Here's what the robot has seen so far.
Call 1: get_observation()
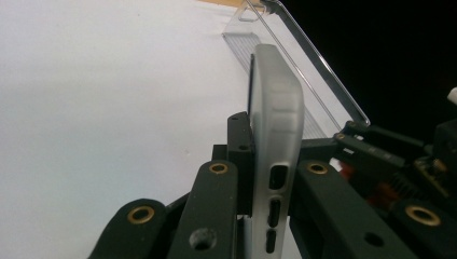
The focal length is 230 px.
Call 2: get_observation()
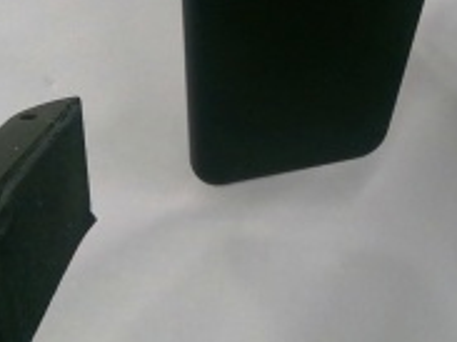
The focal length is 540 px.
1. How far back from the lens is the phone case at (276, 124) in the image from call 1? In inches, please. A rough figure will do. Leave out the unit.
3
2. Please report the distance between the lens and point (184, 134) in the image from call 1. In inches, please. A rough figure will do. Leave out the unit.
10
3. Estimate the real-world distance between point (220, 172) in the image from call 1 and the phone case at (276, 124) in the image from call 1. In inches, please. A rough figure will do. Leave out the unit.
1
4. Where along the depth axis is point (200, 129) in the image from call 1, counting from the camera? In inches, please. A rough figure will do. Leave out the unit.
11
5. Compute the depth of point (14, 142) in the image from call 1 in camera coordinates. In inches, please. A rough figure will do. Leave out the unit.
7
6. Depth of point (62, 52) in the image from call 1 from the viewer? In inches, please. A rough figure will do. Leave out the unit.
9
